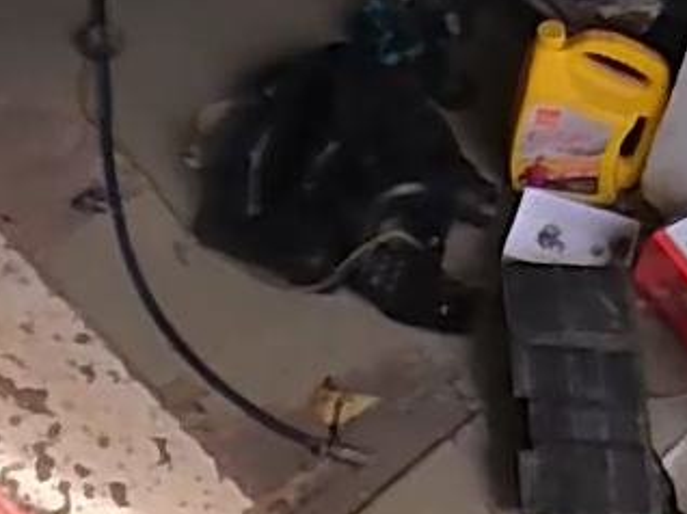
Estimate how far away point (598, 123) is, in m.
1.712
